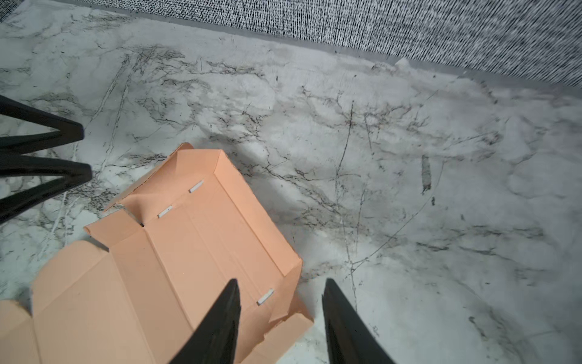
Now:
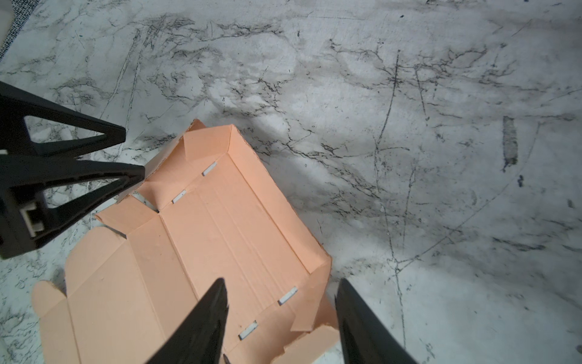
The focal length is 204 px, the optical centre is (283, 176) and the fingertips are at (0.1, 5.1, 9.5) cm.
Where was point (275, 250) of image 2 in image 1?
[255, 258]
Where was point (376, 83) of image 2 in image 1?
[337, 124]
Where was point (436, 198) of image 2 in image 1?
[379, 213]
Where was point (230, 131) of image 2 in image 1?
[219, 154]
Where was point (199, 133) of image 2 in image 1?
[189, 153]
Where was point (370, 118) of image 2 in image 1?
[332, 150]
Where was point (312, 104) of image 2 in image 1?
[288, 136]
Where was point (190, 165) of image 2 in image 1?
[178, 182]
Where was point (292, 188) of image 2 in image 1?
[271, 205]
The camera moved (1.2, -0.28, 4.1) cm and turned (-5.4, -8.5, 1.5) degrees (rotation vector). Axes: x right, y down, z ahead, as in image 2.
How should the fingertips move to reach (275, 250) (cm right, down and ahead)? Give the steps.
Same point in image 1: (255, 258)
Lens distortion: small, but non-square pixels can throw off triangulation
Depth ≈ 19.2 cm
Right of the camera ≈ -0.8 cm
Down from the camera ≈ 6.5 cm
Offset = (right, down, depth) − fingertips = (-0.8, 6.5, 19.2) − (0.1, 5.1, 9.5) = (-0.9, 1.4, 9.7) cm
Between the fingers? no
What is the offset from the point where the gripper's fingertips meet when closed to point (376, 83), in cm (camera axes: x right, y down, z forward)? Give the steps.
Same point in image 1: (337, 124)
Lens distortion: small, but non-square pixels can throw off triangulation
Depth ≈ 21.1 cm
Right of the camera ≈ 9.7 cm
Down from the camera ≈ -9.0 cm
Offset = (right, down, depth) − fingertips = (9.7, -9.0, 21.1) − (0.1, 5.1, 9.5) = (9.6, -14.1, 11.6) cm
Between the fingers? no
